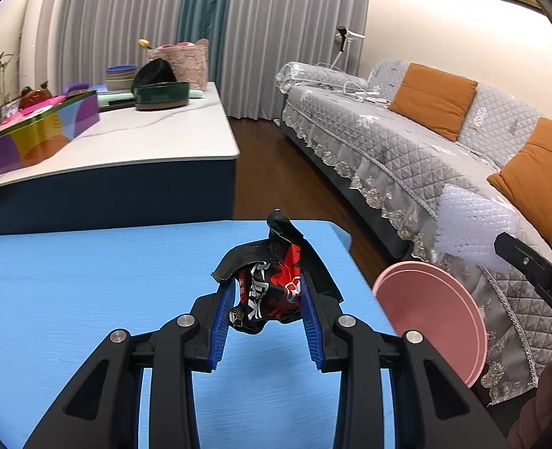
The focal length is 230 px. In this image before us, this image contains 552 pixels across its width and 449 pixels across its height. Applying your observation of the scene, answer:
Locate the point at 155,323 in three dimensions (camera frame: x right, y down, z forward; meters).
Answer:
(-0.114, 0.095, 0.182)

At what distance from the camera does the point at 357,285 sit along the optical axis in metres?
0.259

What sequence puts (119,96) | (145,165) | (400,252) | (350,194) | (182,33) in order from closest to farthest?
(145,165), (119,96), (400,252), (350,194), (182,33)

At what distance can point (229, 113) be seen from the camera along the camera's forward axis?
1895mm

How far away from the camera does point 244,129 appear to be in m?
1.718

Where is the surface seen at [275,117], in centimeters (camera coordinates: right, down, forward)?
(0.1, -101.2, 202.9)

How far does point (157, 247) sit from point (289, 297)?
21.4cm

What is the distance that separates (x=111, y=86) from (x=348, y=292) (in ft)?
2.788

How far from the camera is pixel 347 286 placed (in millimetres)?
257

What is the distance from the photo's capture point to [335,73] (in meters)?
1.410

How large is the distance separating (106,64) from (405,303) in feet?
7.908

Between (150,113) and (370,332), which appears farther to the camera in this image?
(150,113)

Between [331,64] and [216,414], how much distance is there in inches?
92.88

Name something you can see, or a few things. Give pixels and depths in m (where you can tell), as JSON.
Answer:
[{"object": "bubble wrap", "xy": [472, 226]}, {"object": "blue table", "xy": [80, 294], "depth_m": 0.177}, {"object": "dark green pan", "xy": [161, 94], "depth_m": 0.411}, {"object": "bin", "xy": [435, 312], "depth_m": 0.354}, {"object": "white-topped cabinet", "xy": [136, 140], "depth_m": 0.268}, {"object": "colourful box", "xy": [39, 136]}]

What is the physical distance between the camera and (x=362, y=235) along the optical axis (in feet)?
2.801

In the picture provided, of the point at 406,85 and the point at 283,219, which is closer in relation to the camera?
the point at 283,219

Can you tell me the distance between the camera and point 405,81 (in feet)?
3.429

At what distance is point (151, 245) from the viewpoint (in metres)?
0.255
